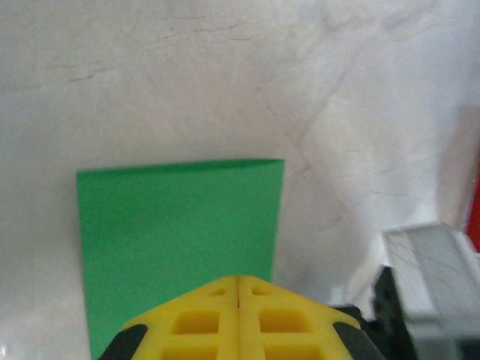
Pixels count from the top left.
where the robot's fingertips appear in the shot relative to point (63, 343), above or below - above
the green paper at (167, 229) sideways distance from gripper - left: 0.030 m
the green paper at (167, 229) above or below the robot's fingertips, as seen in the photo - above
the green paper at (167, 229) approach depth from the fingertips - 0.037 m
